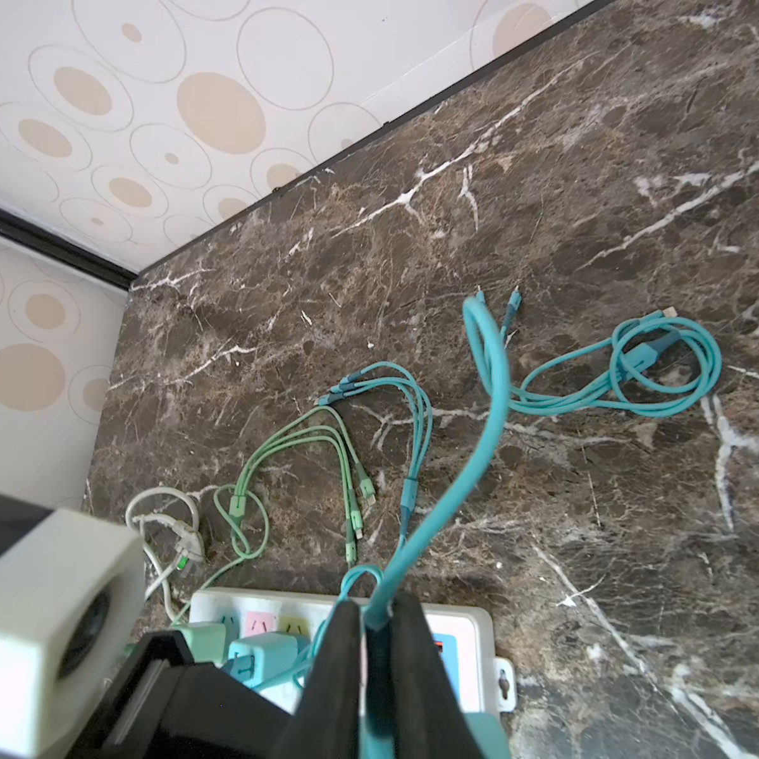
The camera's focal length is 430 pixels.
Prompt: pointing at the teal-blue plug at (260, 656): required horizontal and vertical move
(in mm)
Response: left: 81; down: 204

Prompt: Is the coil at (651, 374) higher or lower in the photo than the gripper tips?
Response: higher

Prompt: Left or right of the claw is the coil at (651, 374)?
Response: right

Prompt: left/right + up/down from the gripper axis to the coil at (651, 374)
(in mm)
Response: right: 174; down: 32

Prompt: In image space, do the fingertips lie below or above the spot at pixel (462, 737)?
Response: above

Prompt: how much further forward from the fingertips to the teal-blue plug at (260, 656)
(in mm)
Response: 119

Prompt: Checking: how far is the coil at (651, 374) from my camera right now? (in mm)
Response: 271

